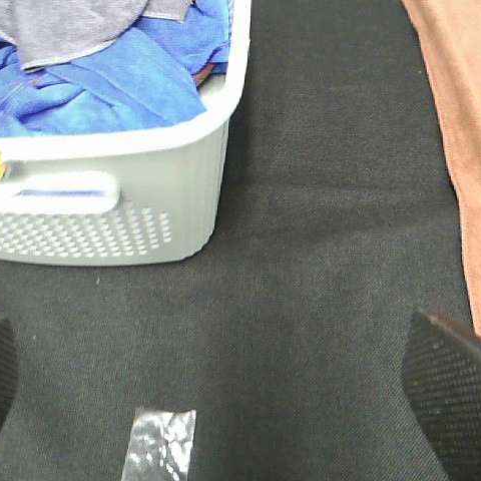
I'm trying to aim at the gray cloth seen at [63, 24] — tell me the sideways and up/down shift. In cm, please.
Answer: left: 12.7, up: 7.7
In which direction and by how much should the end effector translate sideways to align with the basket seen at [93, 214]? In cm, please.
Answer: left: 7.2
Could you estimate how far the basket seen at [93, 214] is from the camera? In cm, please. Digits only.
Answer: 31.8
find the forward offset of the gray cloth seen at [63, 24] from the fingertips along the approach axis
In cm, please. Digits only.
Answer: 38.2
